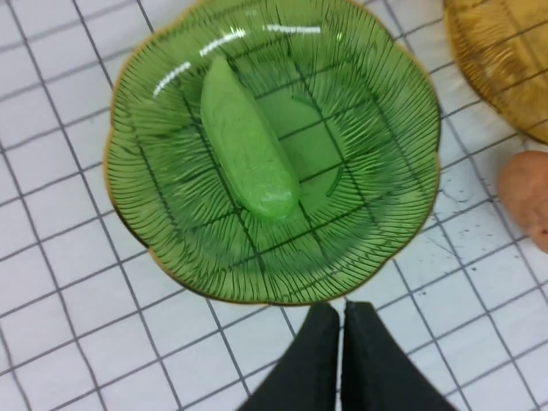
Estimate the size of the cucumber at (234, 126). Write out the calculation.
Actual size ≈ 12.1 cm
Edge pixels: (207, 73), (281, 218)
Apparent size = √((281 − 207)² + (218 − 73)²) = 163 px
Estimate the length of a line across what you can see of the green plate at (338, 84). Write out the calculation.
Actual size ≈ 24.4 cm
Edge pixels: (105, 152), (436, 152)
Apparent size = 436 − 105 = 331 px
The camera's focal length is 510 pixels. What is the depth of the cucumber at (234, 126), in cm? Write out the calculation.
Depth = focal length × actual size / apparent size = 510 × 12.1 / 163 = 37.9 cm
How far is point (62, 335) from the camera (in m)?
0.381
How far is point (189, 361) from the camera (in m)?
0.383
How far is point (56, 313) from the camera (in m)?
0.384
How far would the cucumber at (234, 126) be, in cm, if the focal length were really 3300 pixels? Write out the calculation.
Depth = focal length × actual size / apparent size = 3300 × 12.1 / 163 = 245.0 cm
